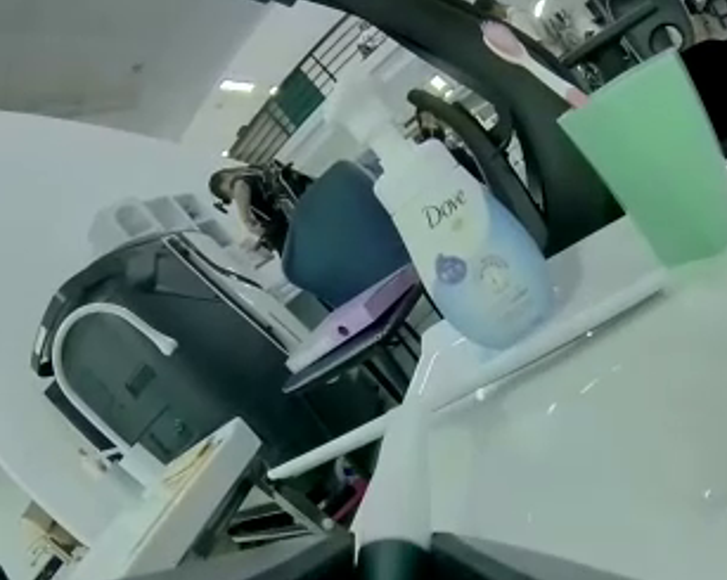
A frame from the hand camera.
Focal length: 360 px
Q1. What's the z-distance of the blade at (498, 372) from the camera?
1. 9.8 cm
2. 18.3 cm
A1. 2

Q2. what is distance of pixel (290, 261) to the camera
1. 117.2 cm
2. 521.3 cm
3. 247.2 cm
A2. 1

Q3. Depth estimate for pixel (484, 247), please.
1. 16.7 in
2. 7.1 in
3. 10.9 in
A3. 2

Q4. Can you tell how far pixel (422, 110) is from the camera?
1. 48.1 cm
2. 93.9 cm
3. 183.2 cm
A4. 1

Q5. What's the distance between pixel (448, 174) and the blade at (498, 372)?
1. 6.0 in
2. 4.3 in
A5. 2

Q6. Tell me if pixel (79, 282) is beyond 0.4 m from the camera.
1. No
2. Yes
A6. 2

